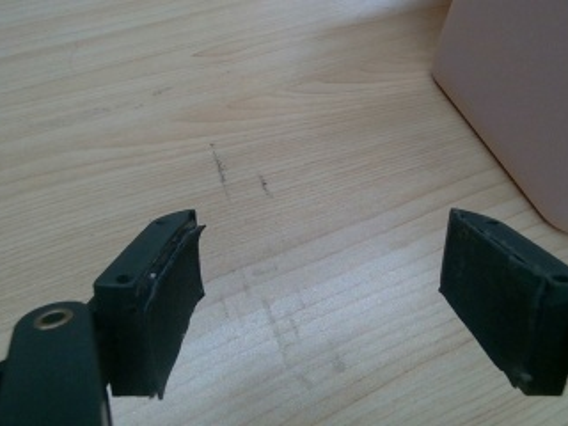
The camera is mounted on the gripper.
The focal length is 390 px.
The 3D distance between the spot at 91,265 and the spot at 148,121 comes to 9.5 centimetres.
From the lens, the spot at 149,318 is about 7.3 centimetres away.
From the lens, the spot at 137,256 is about 7.9 centimetres away.
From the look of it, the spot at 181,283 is 9.1 centimetres from the camera.
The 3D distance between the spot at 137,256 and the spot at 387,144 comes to 18.3 centimetres.
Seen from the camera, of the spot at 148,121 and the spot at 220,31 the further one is the spot at 220,31.
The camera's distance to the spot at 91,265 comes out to 19.2 centimetres.
